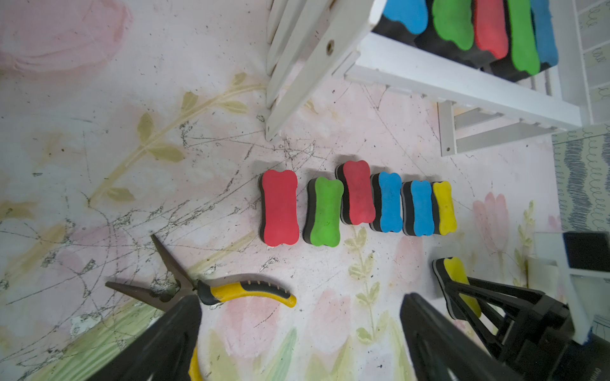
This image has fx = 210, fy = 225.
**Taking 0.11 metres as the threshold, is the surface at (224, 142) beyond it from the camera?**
yes

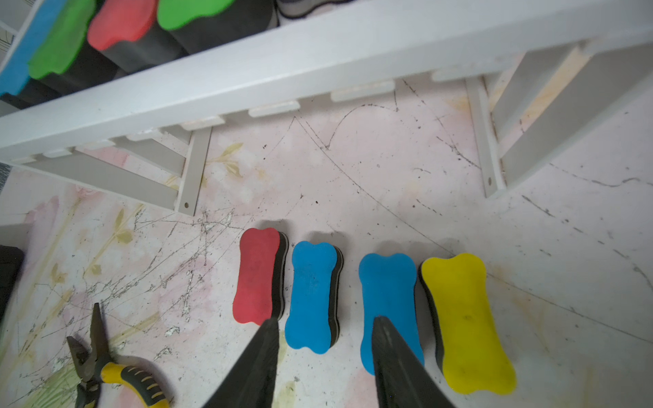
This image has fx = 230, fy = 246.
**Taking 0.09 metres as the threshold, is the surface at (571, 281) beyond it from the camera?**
yes

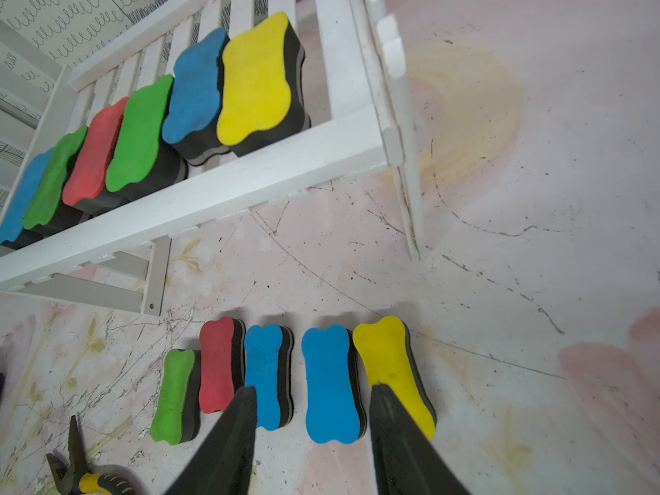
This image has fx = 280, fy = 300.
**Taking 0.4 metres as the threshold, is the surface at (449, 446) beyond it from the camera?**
no

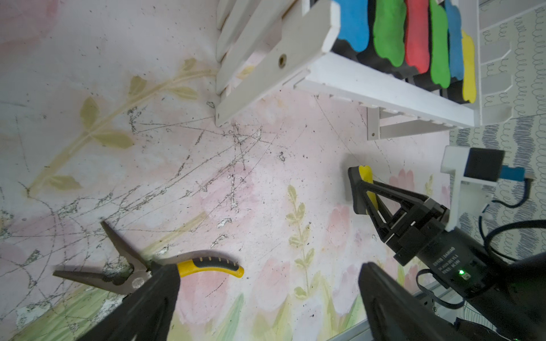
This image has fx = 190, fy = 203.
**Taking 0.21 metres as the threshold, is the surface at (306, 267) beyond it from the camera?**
yes

